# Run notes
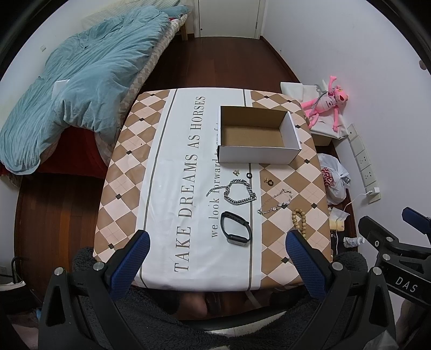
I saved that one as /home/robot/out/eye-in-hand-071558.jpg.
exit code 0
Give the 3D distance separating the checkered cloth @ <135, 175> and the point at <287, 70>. Roughly 1.683 meters in a straight line.
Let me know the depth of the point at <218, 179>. About 0.365 meters from the camera.
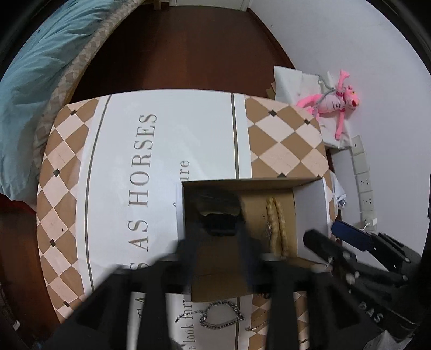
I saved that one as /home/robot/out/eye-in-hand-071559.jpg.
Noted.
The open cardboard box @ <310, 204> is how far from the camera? The open cardboard box @ <310, 204> sits about 0.204 meters away.
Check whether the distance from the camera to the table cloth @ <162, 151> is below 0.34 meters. yes
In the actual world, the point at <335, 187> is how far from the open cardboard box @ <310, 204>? Roughly 0.564 meters in a straight line.
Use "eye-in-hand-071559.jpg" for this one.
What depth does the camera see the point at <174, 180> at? The camera is 0.219 meters from the point at <174, 180>.
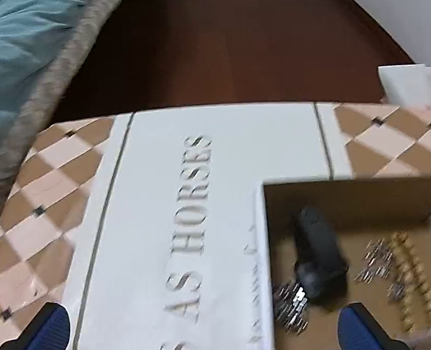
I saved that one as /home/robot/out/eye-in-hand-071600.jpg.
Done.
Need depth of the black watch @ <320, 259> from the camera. 0.209 meters or so.
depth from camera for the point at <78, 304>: Roughly 0.250 meters from the viewpoint.
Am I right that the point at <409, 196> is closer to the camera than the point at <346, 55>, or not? yes
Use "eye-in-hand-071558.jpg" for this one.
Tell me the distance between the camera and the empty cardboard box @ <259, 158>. Estimated at 0.360 meters.
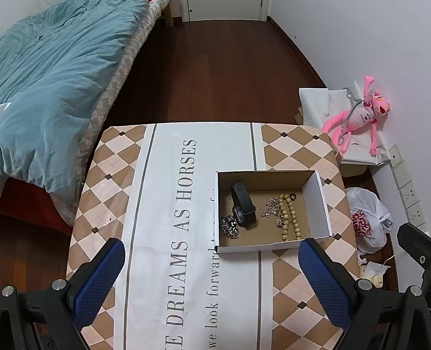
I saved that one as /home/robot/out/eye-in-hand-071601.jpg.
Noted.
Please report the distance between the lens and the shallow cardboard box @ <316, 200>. Roughly 0.334 meters from the viewpoint.
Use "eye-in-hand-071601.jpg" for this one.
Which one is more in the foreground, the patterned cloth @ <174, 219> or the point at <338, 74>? The patterned cloth @ <174, 219> is the nearer one.
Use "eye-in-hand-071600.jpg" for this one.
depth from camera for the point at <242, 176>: Roughly 0.324 meters.
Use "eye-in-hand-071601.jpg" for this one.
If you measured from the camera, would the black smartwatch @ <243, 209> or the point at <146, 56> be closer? It's the black smartwatch @ <243, 209>.
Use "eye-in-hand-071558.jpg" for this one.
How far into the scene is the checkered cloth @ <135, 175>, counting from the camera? It's 0.366 meters away.
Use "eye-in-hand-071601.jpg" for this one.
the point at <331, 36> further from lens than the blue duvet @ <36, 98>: yes
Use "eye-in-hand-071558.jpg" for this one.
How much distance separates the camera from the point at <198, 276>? Depth: 0.287 meters.
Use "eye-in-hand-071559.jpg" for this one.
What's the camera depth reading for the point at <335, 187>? Looks like 0.602 meters.
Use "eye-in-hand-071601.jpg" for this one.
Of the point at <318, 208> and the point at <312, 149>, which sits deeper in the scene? I'd go with the point at <312, 149>.
